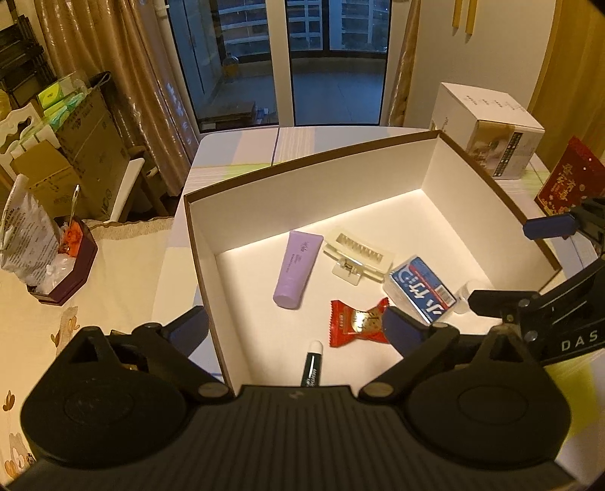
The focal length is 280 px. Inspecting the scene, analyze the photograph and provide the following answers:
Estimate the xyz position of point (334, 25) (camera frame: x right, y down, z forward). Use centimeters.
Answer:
(35.4, -208.7, 211.9)

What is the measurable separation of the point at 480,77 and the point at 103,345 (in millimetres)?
994

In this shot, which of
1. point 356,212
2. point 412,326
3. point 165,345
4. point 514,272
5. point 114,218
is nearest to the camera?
point 165,345

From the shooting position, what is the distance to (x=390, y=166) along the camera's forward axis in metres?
0.359

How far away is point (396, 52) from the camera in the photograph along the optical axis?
1.163 m

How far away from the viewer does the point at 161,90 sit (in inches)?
44.67

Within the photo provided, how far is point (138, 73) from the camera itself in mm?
998

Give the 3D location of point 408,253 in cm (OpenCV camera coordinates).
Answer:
(14.9, 1.7, 36.0)

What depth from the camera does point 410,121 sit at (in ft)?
4.102

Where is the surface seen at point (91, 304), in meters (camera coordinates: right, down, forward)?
(-0.581, 0.181, 0.625)

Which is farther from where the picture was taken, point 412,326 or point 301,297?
point 301,297

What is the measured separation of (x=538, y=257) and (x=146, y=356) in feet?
1.174

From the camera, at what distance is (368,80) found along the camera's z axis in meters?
2.209

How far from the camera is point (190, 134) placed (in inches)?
57.40

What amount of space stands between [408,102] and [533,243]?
1.246 meters

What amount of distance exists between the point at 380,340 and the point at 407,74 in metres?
1.311

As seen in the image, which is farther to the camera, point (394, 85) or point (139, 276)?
point (394, 85)

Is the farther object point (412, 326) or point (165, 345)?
point (412, 326)

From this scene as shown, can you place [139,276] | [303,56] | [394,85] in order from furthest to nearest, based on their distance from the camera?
1. [303,56]
2. [394,85]
3. [139,276]

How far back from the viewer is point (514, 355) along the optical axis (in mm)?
67

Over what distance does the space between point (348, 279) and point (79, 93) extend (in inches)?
44.68

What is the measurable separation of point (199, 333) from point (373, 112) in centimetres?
207.1

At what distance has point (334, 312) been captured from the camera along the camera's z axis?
0.302 meters
